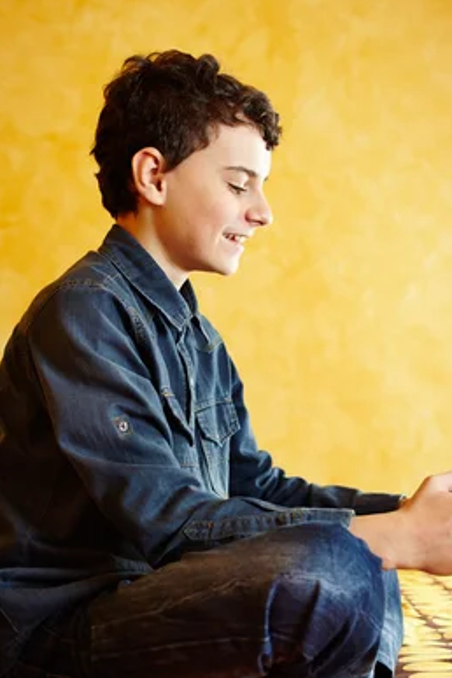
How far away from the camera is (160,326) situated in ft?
4.62

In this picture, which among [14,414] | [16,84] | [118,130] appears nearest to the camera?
[14,414]

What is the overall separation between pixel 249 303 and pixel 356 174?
46 centimetres

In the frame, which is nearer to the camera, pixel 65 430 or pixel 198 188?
pixel 65 430

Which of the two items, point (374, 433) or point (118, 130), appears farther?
point (374, 433)

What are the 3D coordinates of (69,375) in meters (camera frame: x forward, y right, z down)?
(1.23, -0.16, 0.04)

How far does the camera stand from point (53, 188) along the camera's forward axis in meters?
3.15

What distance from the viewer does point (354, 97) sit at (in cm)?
325

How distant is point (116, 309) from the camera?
1.32 meters

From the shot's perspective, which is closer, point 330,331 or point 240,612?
point 240,612

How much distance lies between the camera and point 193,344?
4.99ft

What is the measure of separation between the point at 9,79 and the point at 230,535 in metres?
2.27

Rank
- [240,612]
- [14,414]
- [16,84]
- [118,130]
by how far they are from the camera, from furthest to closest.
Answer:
[16,84] > [118,130] > [14,414] > [240,612]

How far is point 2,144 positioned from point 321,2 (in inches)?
36.9

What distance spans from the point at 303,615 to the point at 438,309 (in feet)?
7.51

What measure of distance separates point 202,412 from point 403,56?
2.05 metres

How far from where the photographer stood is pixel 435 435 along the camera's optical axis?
324cm

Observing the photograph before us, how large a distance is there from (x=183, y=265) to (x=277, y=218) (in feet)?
5.61

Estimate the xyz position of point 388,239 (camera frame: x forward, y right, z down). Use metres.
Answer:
(3.24, 0.44, -0.27)

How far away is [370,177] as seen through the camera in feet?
10.7

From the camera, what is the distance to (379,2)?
10.7 feet

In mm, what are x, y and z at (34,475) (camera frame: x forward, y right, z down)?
(1292, -206, 147)

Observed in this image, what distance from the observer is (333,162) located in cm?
324
